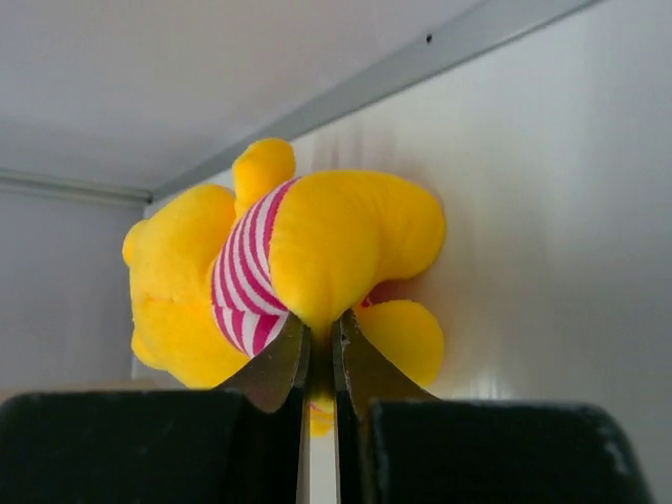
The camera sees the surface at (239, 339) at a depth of 0.146m.
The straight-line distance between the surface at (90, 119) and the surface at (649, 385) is 0.386m.
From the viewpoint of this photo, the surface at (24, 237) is 0.583m away.
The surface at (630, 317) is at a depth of 0.106m.
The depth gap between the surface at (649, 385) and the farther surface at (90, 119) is 0.228m.
